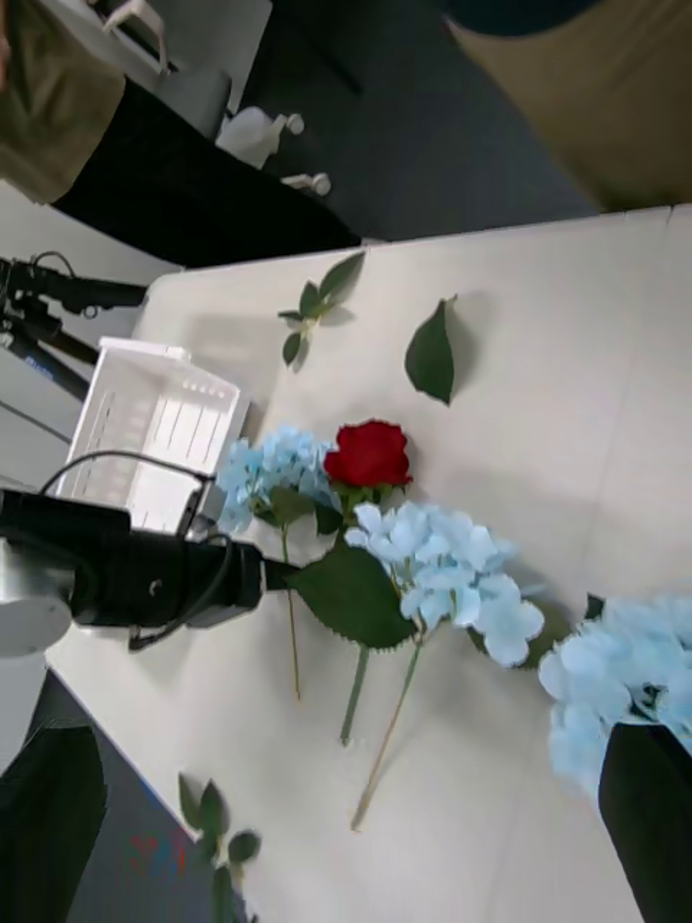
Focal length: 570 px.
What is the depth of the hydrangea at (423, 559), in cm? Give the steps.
Actual size ~ 15.8 cm
Edge pixels: (360, 524), (542, 626)
Size in pixels = sqrt((542 - 360)**2 + (626 - 524)**2) = 209 px
Depth = focal length * actual size / size in pixels = 570 * 15.8 / 209 = 43.1 cm
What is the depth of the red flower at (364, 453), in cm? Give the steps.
Actual size ~ 7.6 cm
Edge pixels: (325, 456), (405, 451)
Size in pixels = sqrt((405 - 325)**2 + (456 - 451)**2) = 80 px
Depth = focal length * actual size / size in pixels = 570 * 7.6 / 80 = 54.1 cm
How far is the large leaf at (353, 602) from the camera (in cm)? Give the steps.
Actual size ~ 8.1 cm
Edge pixels: (323, 557), (385, 648)
Size in pixels = sqrt((385 - 323)**2 + (648 - 557)**2) = 110 px
Depth = focal length * actual size / size in pixels = 570 * 8.1 / 110 = 42.0 cm
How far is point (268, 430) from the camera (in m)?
0.720
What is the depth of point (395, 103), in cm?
182.4
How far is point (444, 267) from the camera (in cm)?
58.5
